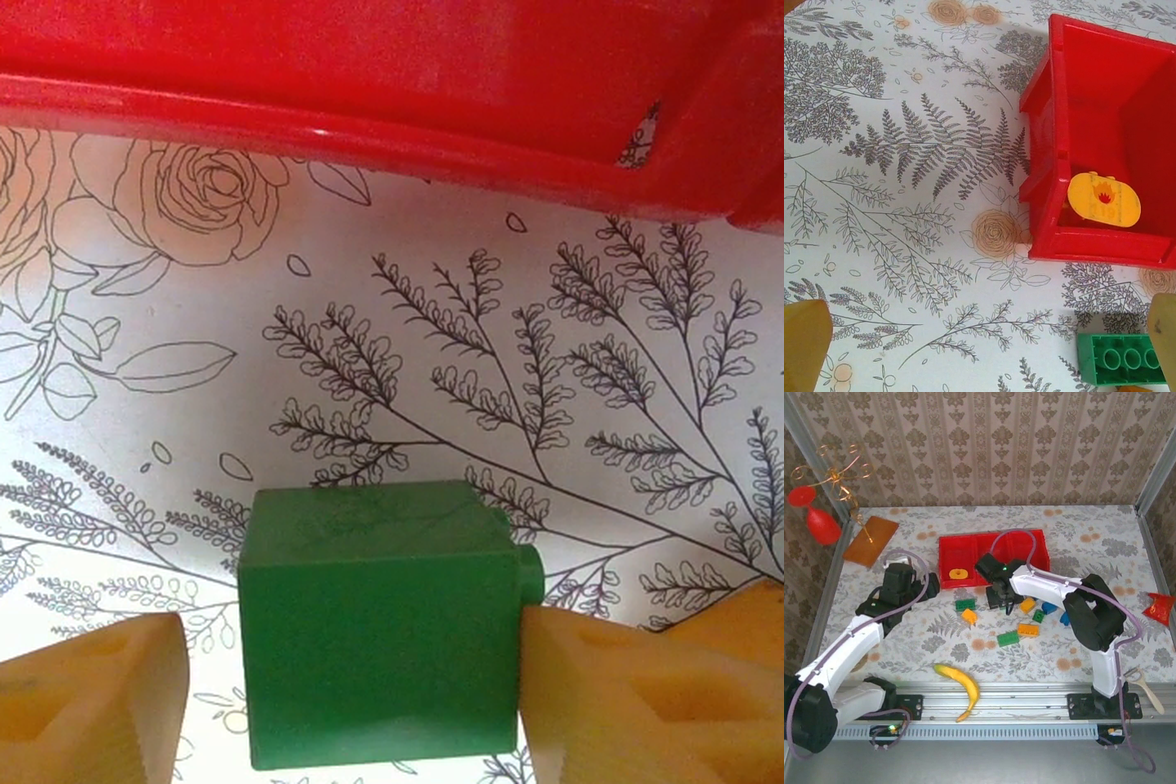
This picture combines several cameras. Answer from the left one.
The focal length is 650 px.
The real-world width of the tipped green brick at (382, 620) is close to 3.9 centimetres.
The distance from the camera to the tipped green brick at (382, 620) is 8.9 centimetres.
